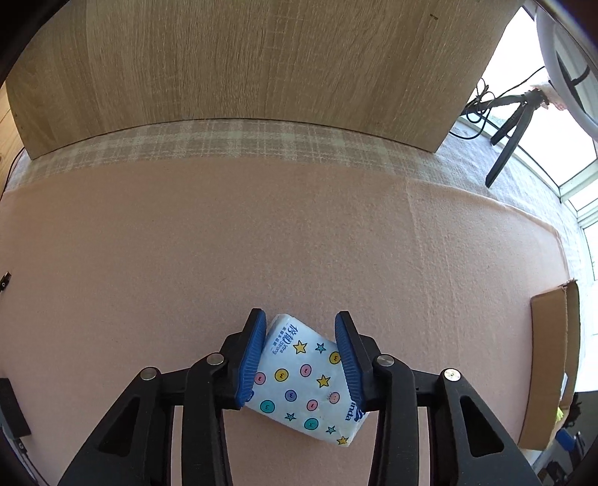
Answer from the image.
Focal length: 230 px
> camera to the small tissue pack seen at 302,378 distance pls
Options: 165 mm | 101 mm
101 mm
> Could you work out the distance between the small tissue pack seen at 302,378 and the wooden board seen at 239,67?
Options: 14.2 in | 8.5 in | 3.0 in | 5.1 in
8.5 in
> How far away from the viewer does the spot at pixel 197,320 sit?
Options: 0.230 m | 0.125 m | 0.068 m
0.125 m
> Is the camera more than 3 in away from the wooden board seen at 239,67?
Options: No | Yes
Yes
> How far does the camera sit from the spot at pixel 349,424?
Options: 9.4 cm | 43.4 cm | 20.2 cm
9.4 cm
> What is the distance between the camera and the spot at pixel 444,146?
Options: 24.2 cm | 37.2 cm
24.2 cm
